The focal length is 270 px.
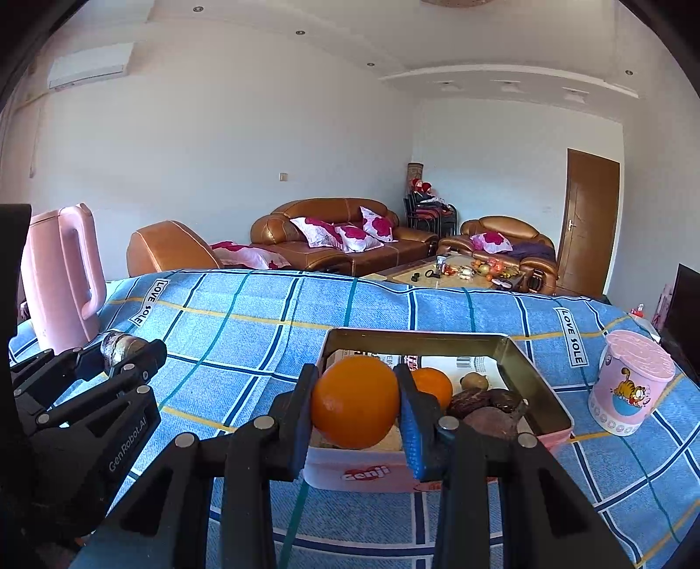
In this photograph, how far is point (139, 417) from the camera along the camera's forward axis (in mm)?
74

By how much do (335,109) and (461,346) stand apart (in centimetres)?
345.1

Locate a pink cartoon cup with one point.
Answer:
(628, 387)

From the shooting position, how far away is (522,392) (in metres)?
0.221

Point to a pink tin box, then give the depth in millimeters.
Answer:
(498,346), 274 millimeters

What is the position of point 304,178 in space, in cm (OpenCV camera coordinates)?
(-54.1, -136.9, 274.1)

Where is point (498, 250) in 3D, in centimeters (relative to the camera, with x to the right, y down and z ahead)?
(178.5, -62.6, 290.2)

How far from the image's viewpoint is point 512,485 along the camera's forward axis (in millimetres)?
50

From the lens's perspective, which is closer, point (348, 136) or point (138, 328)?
point (138, 328)

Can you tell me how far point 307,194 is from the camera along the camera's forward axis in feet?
9.314

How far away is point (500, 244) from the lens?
114.89 inches

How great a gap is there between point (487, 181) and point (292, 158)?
113.95 inches

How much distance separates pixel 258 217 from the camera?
2.483 m

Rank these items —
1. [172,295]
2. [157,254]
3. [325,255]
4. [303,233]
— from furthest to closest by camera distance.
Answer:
[303,233] → [325,255] → [157,254] → [172,295]

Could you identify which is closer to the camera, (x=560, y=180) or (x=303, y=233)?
(x=303, y=233)

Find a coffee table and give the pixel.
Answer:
[415,278]

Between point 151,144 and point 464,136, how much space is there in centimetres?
420.9

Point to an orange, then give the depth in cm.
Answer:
(355, 402), 9.2 cm

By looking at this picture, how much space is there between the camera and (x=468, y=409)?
18.8 centimetres

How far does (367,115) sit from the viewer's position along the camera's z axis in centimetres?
311.6

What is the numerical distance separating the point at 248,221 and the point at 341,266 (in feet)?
3.564
